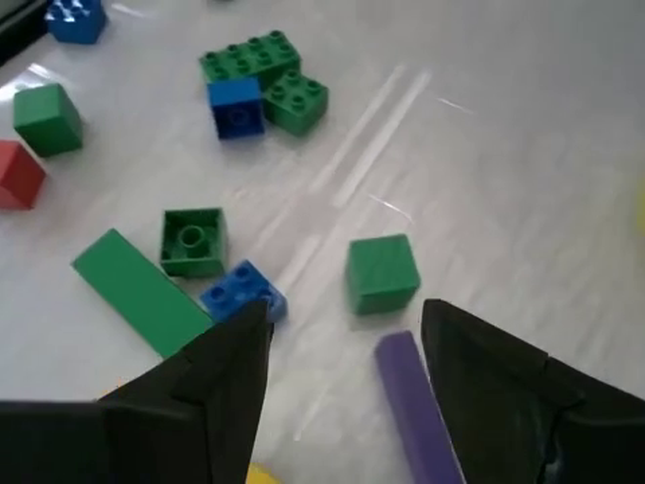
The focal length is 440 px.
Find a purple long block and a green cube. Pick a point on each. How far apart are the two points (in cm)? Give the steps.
Purple long block: pixel (411, 402), depth: about 19.3 cm
Green cube: pixel (382, 273), depth: about 21.4 cm
Difference across the image: about 5.7 cm
Depth difference = 21.4 - 19.3 = 2.1 cm
Total distance = sqrt(difference across the image^2 + depth difference^2) = sqrt(5.7^2 + 2.1^2) = 6.1 cm
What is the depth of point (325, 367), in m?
0.221
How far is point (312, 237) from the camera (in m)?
0.256
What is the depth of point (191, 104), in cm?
30.6
